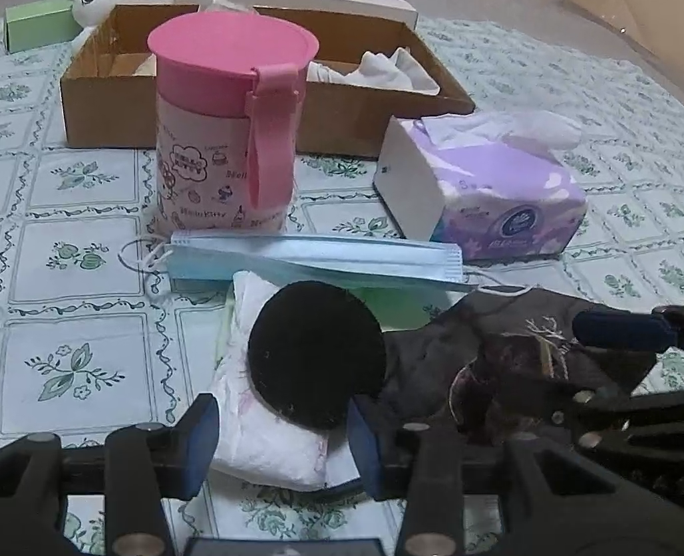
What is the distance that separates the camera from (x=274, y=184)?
0.254 metres

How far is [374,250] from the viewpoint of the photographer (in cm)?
29.5

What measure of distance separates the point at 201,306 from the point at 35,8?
1.686 ft

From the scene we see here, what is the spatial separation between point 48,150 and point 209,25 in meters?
0.196

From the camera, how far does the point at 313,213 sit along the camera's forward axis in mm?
359

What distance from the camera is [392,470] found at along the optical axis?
0.099 m

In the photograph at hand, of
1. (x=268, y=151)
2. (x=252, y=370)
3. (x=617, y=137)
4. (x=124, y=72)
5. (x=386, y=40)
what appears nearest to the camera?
(x=252, y=370)

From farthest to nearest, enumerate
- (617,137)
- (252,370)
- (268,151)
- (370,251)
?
(617,137)
(370,251)
(268,151)
(252,370)

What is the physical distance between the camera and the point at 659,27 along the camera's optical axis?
48.45 inches

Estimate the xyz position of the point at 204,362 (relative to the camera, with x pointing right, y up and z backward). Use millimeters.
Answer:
(-72, -45, -252)

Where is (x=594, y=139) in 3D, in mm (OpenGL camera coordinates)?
(331, 177, -568)

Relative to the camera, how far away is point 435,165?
0.310 meters

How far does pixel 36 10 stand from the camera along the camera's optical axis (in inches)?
18.65

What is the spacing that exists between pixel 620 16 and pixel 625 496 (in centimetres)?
186.2

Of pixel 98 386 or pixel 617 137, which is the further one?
pixel 617 137

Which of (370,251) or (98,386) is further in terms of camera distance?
(370,251)

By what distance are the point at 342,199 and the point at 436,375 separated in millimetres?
175

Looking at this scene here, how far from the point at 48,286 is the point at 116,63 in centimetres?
32.9

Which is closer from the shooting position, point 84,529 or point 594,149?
point 84,529

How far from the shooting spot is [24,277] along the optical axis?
0.845ft

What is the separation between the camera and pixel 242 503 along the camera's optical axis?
206 millimetres

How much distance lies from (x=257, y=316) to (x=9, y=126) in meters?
0.321

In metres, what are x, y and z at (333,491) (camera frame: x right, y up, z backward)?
(-0.002, -0.098, -0.214)
